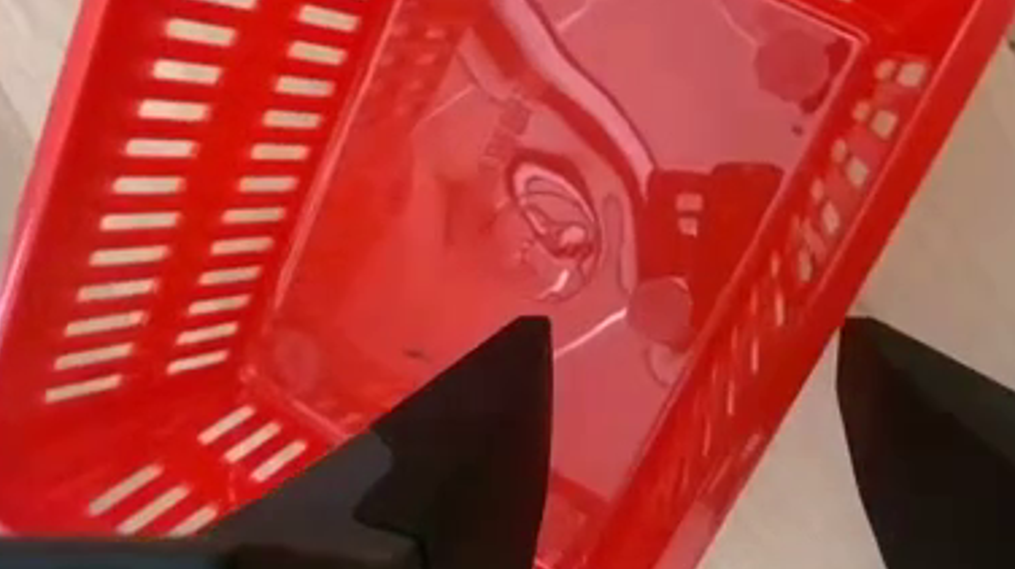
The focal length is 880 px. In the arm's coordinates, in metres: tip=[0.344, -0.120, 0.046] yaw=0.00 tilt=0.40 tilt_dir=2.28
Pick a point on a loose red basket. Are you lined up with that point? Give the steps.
Loose red basket: pixel (552, 128)
Spot straight below the gripper: (748, 308)
Error right in the image ≈ -0.040 m
Error up in the image ≈ 0.033 m
Image right, in the arm's axes = (cos(yaw), sin(yaw)) = (cos(0.00), sin(0.00)) = (1.000, 0.000)
Image up, in the arm's axes = (-sin(yaw), cos(yaw)) = (0.000, 1.000)
Move = error right * image right + error up * image up = -0.040 * (1.000, 0.000) + 0.033 * (0.000, 1.000) = (-0.040, 0.033) m
Goal = tip + move = (0.344, -0.120) + (-0.040, 0.033) = (0.304, -0.087) m
Length of the move = sqrt((-0.040)^2 + 0.033^2) = 0.052 m
Lined up (within 0.02 m)? 0.052 >= 0.02, so no
